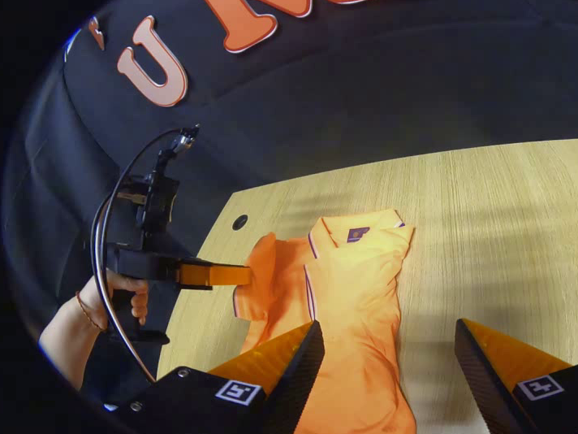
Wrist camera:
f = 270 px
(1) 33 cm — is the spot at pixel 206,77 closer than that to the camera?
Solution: No
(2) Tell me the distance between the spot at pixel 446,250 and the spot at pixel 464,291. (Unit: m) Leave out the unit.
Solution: 0.079
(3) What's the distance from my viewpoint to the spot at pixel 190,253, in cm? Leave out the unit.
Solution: 103.1
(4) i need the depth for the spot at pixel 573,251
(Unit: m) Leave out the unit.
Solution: 0.179
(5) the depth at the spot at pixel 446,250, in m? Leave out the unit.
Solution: 0.318
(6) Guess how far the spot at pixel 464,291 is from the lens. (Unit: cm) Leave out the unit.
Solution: 26.2
